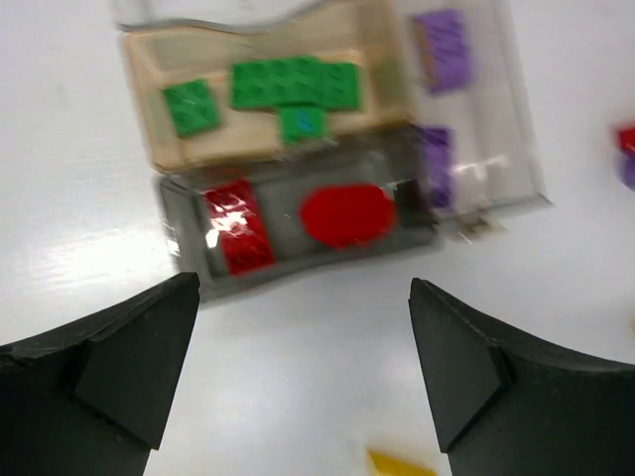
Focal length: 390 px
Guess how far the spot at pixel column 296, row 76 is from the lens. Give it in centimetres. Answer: 26.4 centimetres
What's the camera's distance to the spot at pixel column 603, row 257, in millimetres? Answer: 336 millimetres
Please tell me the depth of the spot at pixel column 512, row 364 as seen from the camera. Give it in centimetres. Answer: 7.1 centimetres
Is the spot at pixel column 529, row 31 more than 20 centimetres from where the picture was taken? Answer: Yes
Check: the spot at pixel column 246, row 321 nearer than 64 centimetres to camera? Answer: Yes
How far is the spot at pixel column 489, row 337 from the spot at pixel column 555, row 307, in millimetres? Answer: 298 millimetres
